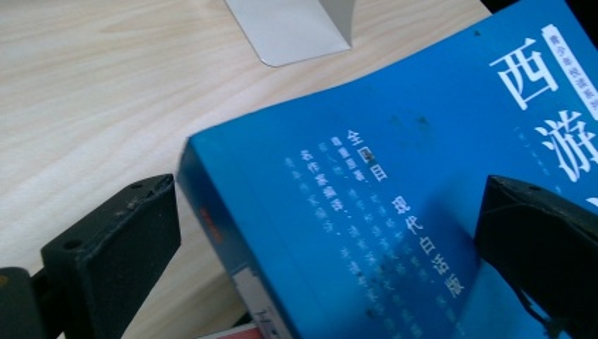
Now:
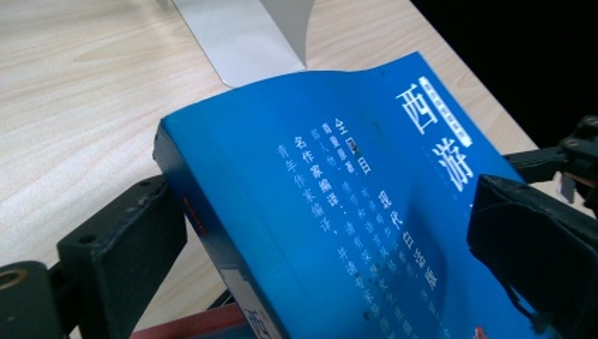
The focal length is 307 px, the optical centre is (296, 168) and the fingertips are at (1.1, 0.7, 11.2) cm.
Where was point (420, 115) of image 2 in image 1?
[529, 82]
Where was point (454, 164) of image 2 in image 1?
[572, 146]
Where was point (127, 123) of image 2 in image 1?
[157, 101]
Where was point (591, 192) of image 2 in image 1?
out of view
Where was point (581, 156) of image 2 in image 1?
out of view
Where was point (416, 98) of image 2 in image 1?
[529, 58]
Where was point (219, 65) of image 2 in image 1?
[256, 43]
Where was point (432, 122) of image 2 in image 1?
[547, 90]
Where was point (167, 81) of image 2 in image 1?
[200, 56]
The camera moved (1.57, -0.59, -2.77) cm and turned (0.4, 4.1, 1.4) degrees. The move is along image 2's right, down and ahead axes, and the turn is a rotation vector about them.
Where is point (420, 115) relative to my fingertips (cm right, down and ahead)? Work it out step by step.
In image 1: (529, 82)
Lens distortion: small
Without the rotation = (529, 82) rotated by (-0.4, -4.1, -1.4) degrees = (494, 83)
Parallax in x = 494 − 420 = 74 px
Pixels from centre = 494 − 296 = 198 px
Depth = (focal length × move right − pixels from centre × move ahead) / parallax = (307 × 1.57 − 198 × (-2.77)) / 74 = (481.99 − (-548.46)) / 74 = 1030.45 / 74 = 13.9 cm
Right of the camera = (x − centre x) × depth / focal length = (420 − 296) × 13.9 / 307 = 5.6 cm
Down from the camera = (y − centre y) × depth / focal length = (115 − 168) × 13.9 / 307 = -2.4 cm
Offset = (right, down, depth) − fingertips = (5.6, -2.4, 13.9) − (1.1, 0.7, 11.2) = (4.5, -3.1, 2.7) cm
Between the fingers? no
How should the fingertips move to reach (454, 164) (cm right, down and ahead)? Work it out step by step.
In image 1: (572, 146)
Lens distortion: small
Without the rotation = (572, 146) rotated by (-0.4, -4.1, -1.4) degrees = (534, 143)
Parallax in x = 534 − 454 = 80 px
Pixels from centre = 534 − 296 = 238 px
Depth = (focal length × move right − pixels from centre × move ahead) / parallax = (307 × 1.57 − 238 × (-2.77)) / 80 = (481.99 − (-659.26)) / 80 = 1141.25 / 80 = 14.3 cm
Right of the camera = (x − centre x) × depth / focal length = (454 − 296) × 14.3 / 307 = 7.4 cm
Down from the camera = (y − centre y) × depth / focal length = (164 − 168) × 14.3 / 307 = -0.2 cm
Offset = (right, down, depth) − fingertips = (7.4, -0.2, 14.3) − (1.1, 0.7, 11.2) = (6.3, -0.9, 3.1) cm
Between the fingers? no
